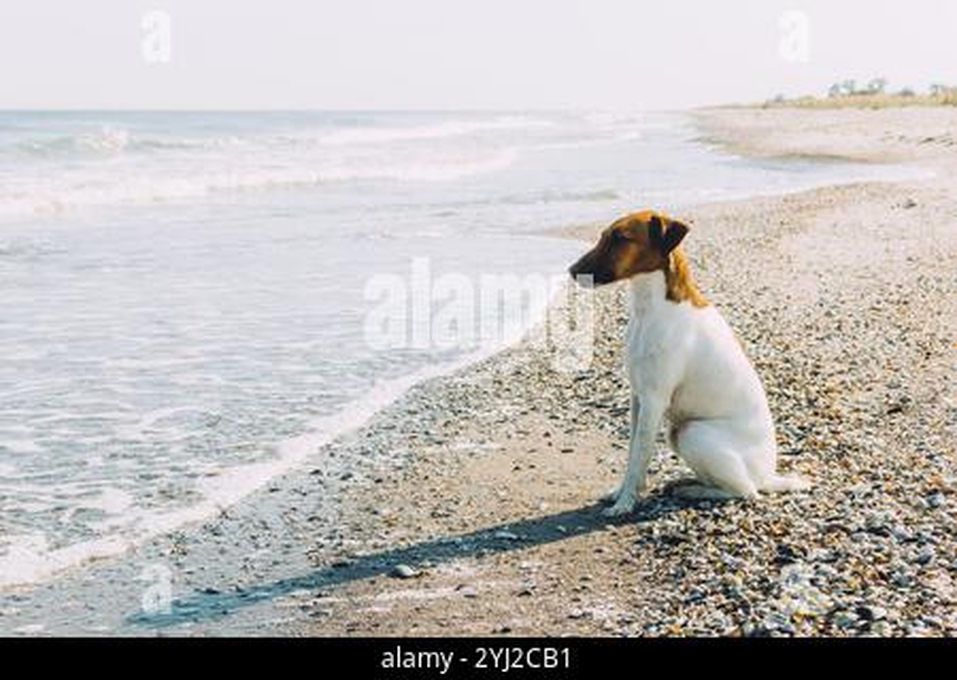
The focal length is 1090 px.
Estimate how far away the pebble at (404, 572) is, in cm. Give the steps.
Edge pixels: (392, 569), (419, 575)
Real size ≈ 12.8 cm
Size in pixels = √((419 − 392)² + (575 − 569)²) = 28 px
Depth = focal length × real size / size in pixels = 1090 × 12.8 / 28 = 498.3 cm
